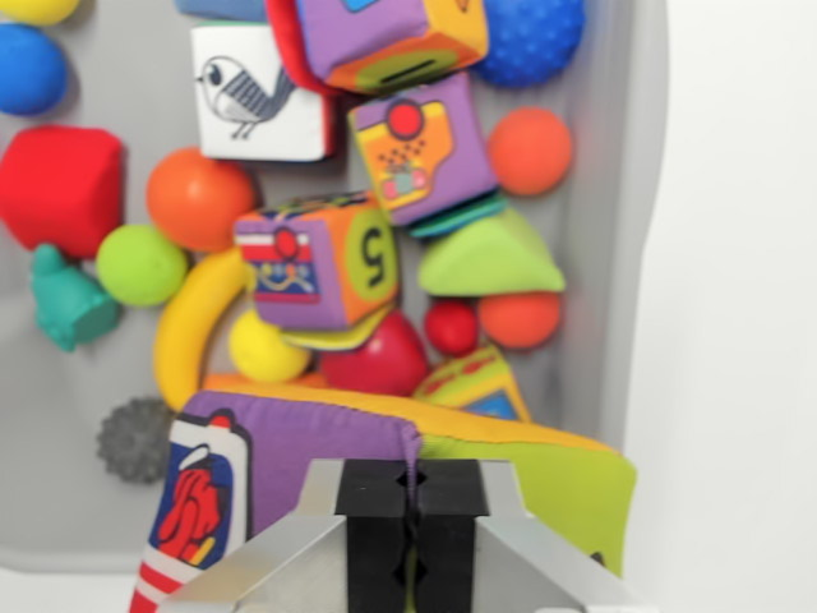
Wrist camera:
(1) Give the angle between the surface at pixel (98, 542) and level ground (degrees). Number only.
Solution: 76
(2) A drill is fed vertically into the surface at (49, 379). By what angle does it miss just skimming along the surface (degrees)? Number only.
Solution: 22
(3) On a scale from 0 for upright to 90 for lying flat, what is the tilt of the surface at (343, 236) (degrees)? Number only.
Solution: 31
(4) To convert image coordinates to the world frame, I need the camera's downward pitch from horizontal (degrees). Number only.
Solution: 74
